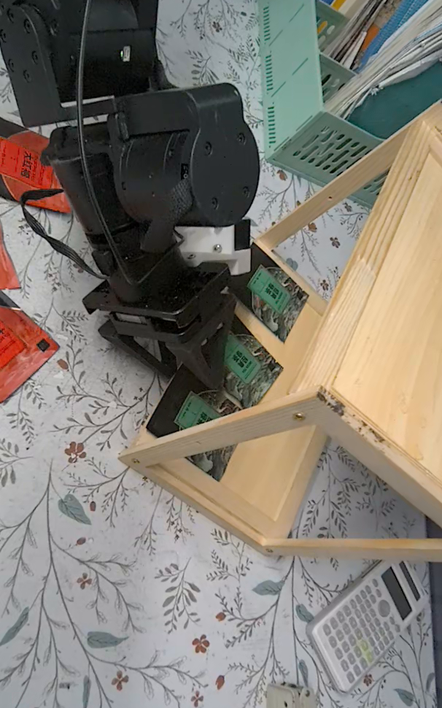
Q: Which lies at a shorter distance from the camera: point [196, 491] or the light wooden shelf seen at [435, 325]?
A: The closer one is the light wooden shelf seen at [435, 325].
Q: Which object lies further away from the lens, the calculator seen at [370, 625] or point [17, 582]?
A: It would be the calculator seen at [370, 625].
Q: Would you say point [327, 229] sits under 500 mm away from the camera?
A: No.
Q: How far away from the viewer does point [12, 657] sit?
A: It's 327 mm away.
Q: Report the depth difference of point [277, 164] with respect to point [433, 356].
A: 331 mm behind.
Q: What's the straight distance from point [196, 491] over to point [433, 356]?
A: ~219 mm
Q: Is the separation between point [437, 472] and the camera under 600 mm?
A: Yes.
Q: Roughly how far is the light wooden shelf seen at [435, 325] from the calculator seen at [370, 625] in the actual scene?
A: I'd say 350 mm.
